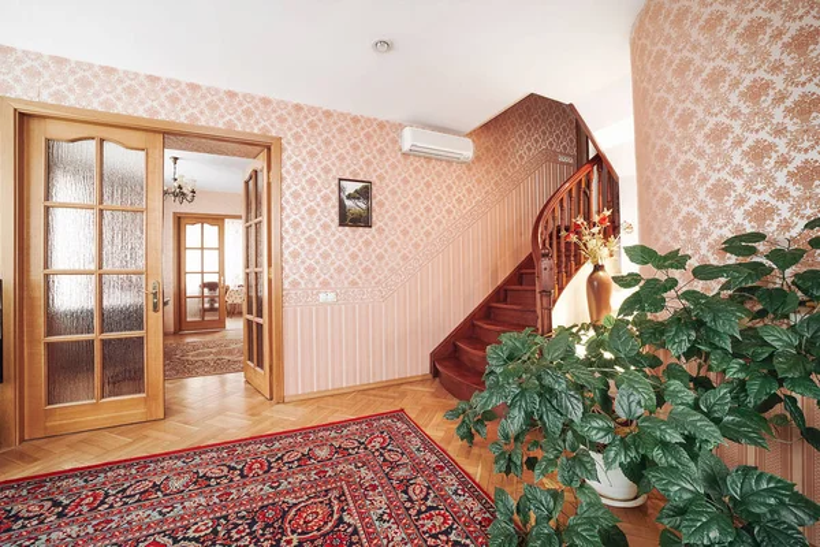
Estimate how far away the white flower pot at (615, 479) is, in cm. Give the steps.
Edge pixels: (590, 451), (643, 504)
True size ≈ 35.4 cm
Size in pixels = √((643 − 590)² + (504 − 451)²) = 75 px
Focal length ≈ 340 px
Depth = focal length × true size / size in pixels = 340 × 35.4 / 75 = 160.5 cm
